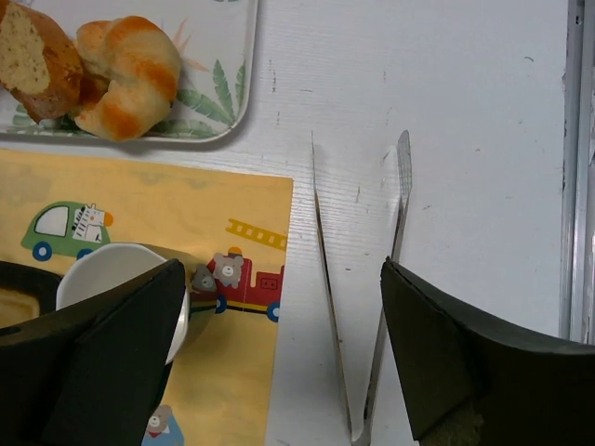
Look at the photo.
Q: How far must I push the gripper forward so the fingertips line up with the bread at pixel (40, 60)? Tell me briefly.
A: Something like 206 mm.
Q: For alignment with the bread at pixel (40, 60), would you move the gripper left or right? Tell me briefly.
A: It's left for the bread at pixel (40, 60).
